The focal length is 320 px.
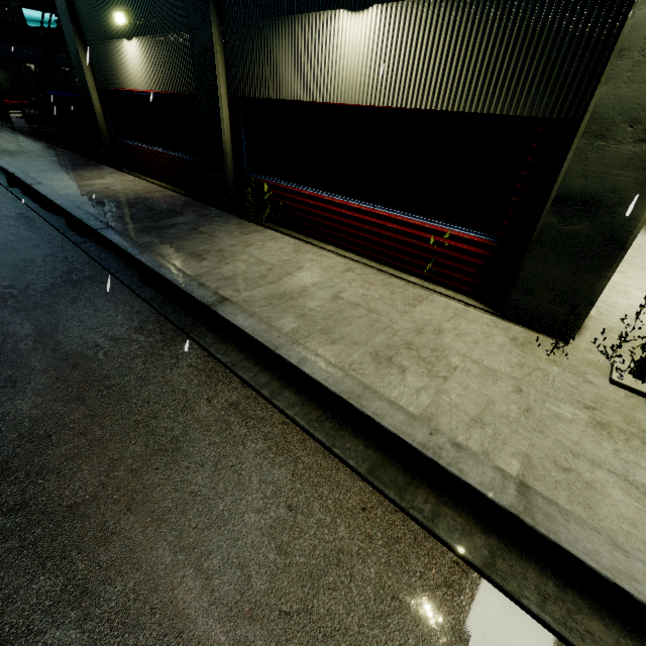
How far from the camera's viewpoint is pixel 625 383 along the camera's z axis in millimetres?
3596

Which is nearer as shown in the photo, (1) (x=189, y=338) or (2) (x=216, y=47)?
(1) (x=189, y=338)

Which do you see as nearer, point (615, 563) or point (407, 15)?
point (615, 563)

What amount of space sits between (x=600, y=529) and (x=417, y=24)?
607 centimetres

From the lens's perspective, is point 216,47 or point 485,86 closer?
point 485,86

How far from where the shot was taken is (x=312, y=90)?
594 cm

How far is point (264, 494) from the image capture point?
2658 mm

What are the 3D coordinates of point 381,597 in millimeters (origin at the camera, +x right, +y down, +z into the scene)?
(385, 1820, 2145)

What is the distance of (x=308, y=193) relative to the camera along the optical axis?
6.94m

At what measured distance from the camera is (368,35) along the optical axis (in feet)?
16.3

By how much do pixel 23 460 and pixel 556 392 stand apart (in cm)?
517

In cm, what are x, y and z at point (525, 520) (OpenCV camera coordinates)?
(147, 143, 234)

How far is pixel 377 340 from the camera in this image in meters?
4.08

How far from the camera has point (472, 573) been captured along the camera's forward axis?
229 cm

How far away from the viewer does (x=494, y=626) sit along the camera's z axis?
206cm

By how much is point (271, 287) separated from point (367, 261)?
229cm

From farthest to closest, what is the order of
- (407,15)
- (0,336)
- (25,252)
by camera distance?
(25,252) > (407,15) > (0,336)

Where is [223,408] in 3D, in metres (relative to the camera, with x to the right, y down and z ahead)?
(-1.04, 0.89, 3.37)

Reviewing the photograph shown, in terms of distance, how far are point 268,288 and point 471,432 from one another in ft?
11.2

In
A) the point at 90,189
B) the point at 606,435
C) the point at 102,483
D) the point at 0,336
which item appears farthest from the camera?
the point at 90,189

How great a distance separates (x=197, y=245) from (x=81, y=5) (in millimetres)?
10655

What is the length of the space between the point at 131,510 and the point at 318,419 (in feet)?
5.52

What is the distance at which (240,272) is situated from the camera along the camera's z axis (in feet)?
17.9
